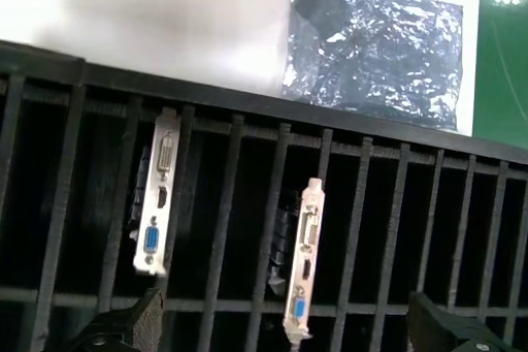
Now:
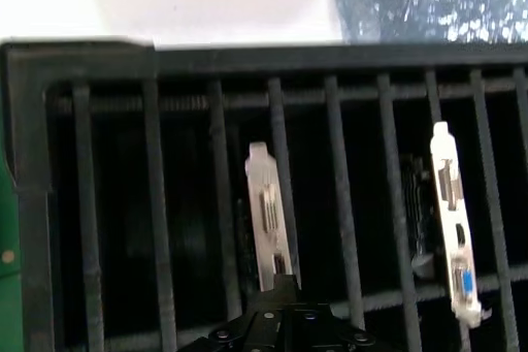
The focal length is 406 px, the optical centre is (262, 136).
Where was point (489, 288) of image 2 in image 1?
[328, 315]
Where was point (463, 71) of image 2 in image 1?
[357, 136]
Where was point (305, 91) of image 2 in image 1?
[215, 122]
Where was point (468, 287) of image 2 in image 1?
[300, 312]
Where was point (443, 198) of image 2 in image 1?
[301, 237]
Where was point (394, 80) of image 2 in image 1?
[294, 129]
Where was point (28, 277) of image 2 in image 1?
out of view
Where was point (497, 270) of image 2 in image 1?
[337, 303]
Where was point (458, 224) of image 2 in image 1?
[307, 260]
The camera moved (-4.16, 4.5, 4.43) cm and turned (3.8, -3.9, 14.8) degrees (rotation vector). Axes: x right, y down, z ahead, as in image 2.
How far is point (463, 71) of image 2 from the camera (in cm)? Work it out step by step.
In image 1: (357, 136)
Lens distortion: small
Without the rotation = (357, 136) rotated by (-3.8, 3.9, -14.8) degrees = (387, 135)
Disparity in x = 387 - 463 = -76 px
Pixels from centre = 387 - 262 = 125 px
Depth = (focal length * move right - pixels from centre * move ahead) / disparity = (406 * (-4.16) - 125 * 4.43) / (-76) = (-1688.96 - 553.75) / (-76) = -2242.71 / (-76) = 29.5 cm
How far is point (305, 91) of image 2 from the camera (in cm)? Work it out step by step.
In image 1: (215, 122)
Lens distortion: small
Without the rotation = (215, 122) rotated by (-3.8, 3.9, -14.8) degrees = (244, 158)
Disparity in y = 158 - 91 = 67 px
Pixels from centre = 158 - 136 = 22 px
Depth = (focal length * move down - pixels from centre * move ahead) / disparity = (406 * 4.5 - 22 * 4.43) / 67 = (1827 - 97.46) / 67 = 1729.54 / 67 = 25.8 cm
